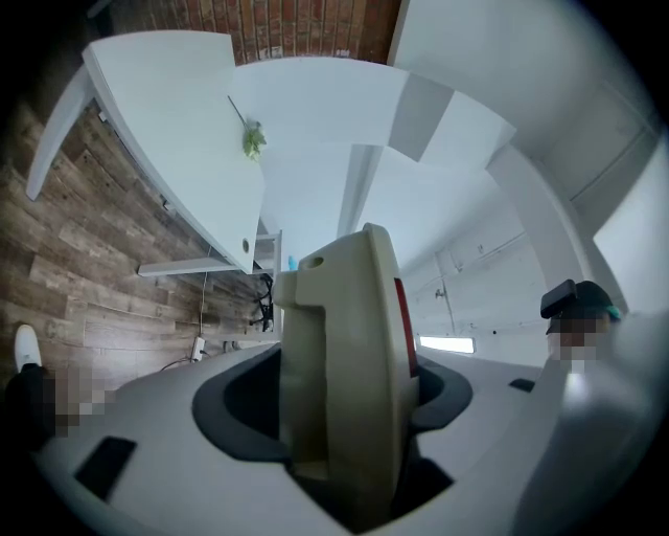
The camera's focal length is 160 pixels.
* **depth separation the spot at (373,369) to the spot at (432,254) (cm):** 154.9
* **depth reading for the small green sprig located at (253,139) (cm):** 47.9
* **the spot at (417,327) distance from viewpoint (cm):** 204.2
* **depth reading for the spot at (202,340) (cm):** 82.5
